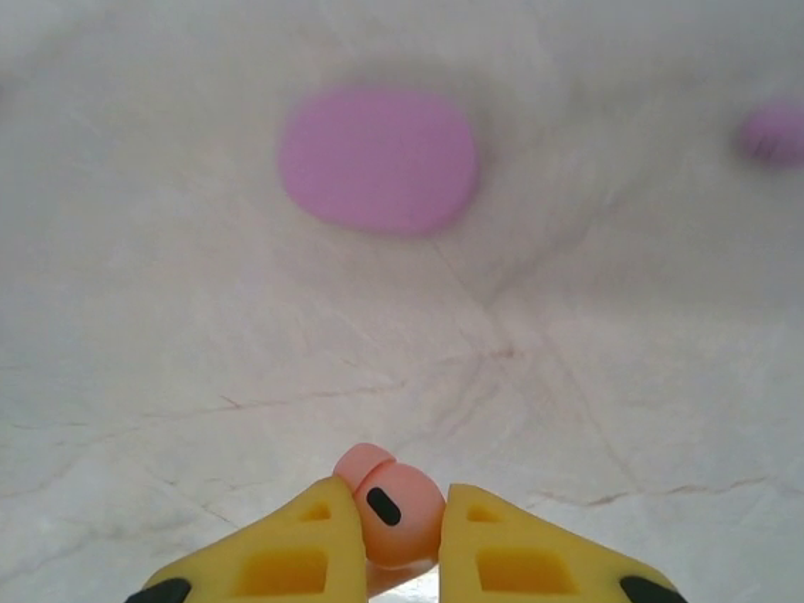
On which side should I place a label so it sits over the worktop at (x=160, y=322), left or right? Left
Assuming identical actual sizes, which would cover more pixels: the salmon earbud at (x=403, y=511) or the worktop at (x=160, y=322)? The salmon earbud
If a claw at its widest opening fit the salmon earbud at (x=403, y=511) with no room to spare, could it pick up the purple case at (x=379, y=158)? No
If this photo were cut into a left photo and a right photo, which one, right or left, would the lilac earbud at (x=783, y=132) mostly be missing from? Left
Would the test x < width / 2 evaluate to true for the worktop at (x=160, y=322)? Yes
With a single light equally far from each, which of the salmon earbud at (x=403, y=511) or the purple case at (x=379, y=158) would shade a tinier patch of the surface behind it? The salmon earbud
